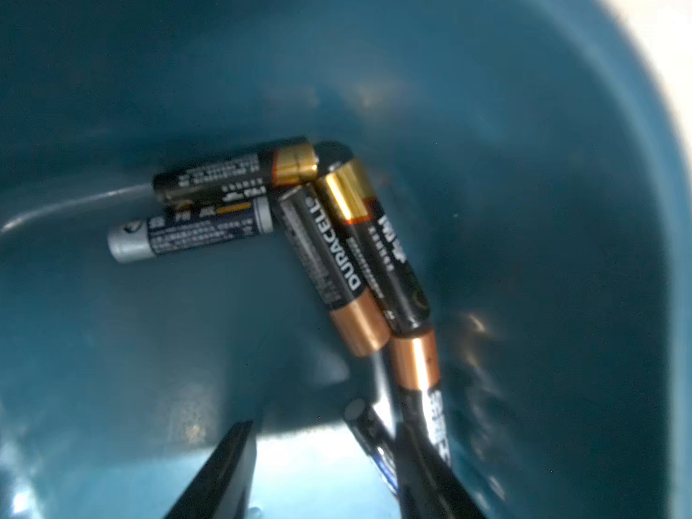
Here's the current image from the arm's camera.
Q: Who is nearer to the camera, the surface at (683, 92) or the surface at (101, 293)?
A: surface at (101, 293)
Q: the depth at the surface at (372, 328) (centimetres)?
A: 9.3
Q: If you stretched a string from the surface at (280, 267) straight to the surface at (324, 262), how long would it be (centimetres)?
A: 1.6
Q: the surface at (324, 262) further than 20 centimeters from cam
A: No.
